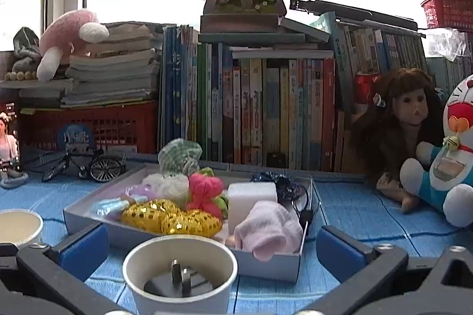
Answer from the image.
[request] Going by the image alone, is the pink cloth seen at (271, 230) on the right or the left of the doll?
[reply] Left.
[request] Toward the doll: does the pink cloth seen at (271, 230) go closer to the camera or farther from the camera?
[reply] Farther.
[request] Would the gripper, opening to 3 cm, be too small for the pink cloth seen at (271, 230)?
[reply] Yes.
